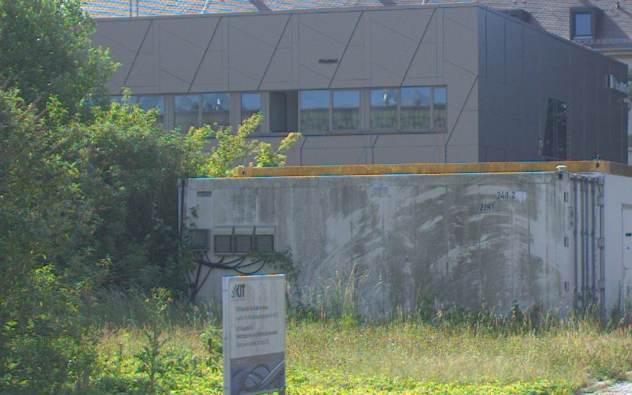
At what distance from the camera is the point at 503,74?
7882cm

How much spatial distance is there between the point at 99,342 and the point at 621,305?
11.1 m

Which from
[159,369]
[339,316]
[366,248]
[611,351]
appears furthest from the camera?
[366,248]

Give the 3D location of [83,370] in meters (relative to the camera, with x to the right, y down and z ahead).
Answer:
(-2.04, 1.51, 19.43)

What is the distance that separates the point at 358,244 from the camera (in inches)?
1282

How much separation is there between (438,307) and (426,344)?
170 inches

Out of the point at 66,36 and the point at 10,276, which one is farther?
the point at 66,36

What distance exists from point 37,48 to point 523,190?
32.7ft

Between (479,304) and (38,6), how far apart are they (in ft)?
36.4

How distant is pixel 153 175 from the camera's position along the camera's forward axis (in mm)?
32978

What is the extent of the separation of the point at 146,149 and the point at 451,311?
5408 mm

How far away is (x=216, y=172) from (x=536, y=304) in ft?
18.2

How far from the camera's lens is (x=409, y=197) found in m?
32.3

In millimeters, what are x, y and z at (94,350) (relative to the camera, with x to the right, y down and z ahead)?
(-2251, 1549, 22497)

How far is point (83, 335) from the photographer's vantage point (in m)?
23.0

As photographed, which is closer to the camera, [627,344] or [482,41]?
[627,344]

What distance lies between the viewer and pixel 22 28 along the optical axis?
37.4 metres

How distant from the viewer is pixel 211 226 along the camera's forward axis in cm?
3320

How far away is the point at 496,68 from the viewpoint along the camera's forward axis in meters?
77.9

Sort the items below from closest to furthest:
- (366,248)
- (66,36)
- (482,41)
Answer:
1. (366,248)
2. (66,36)
3. (482,41)

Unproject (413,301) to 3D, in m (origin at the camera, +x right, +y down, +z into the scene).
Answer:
(1.43, 1.51, 32.26)

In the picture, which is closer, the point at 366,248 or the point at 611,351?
the point at 611,351

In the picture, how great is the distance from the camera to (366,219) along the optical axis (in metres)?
32.5
